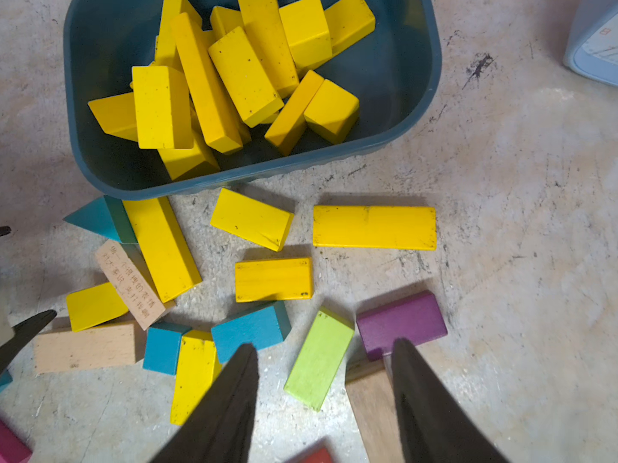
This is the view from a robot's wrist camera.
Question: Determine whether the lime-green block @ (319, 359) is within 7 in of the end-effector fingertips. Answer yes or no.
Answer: Yes

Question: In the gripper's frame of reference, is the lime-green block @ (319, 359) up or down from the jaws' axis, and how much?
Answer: 4.0 in down

